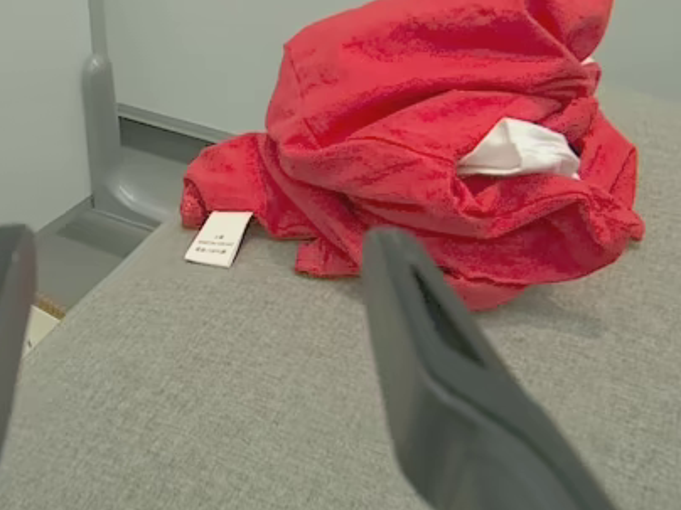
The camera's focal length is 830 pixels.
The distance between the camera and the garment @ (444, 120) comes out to 33.8 cm.
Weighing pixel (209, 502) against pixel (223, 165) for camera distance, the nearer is pixel (209, 502).
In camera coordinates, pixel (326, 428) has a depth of 30.7 cm.
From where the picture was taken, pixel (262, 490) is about 28.5 cm away.
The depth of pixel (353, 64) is 35.6 cm.
